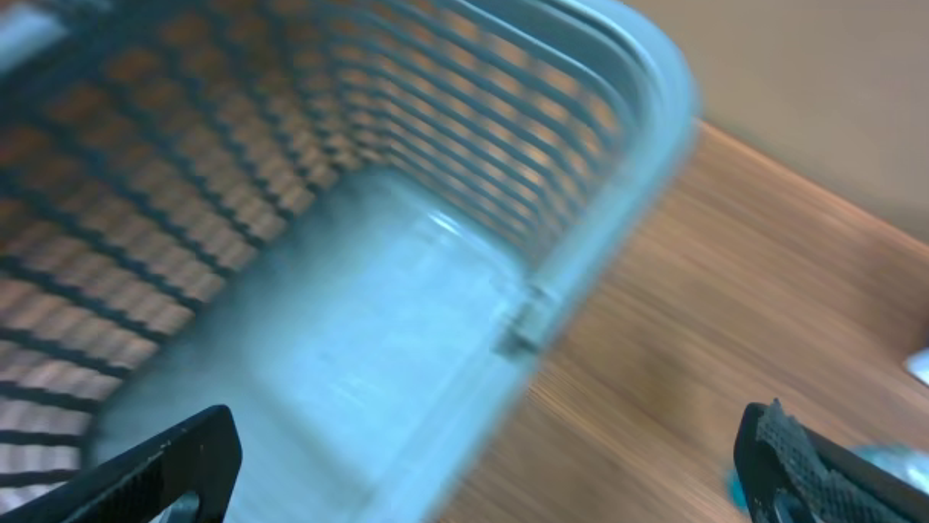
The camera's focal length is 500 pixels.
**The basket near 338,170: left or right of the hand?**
Going by the photo, left.

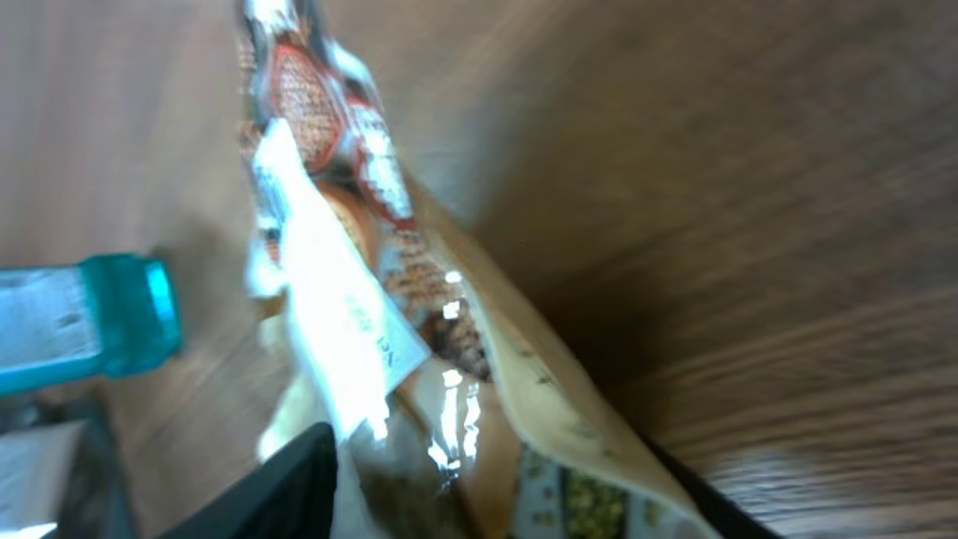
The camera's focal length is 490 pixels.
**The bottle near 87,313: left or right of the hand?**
Going by the photo, left.

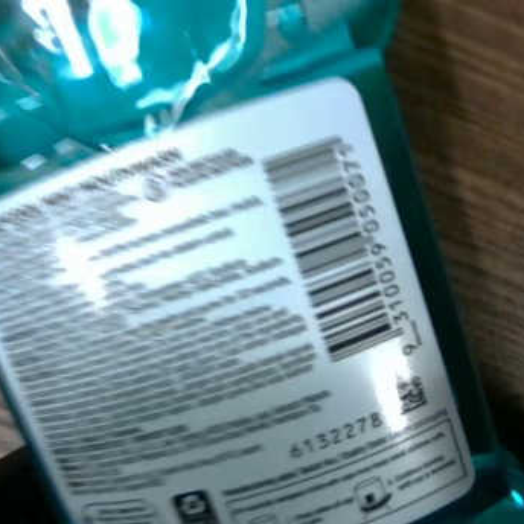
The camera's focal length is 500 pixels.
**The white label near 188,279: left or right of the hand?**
Going by the photo, left.

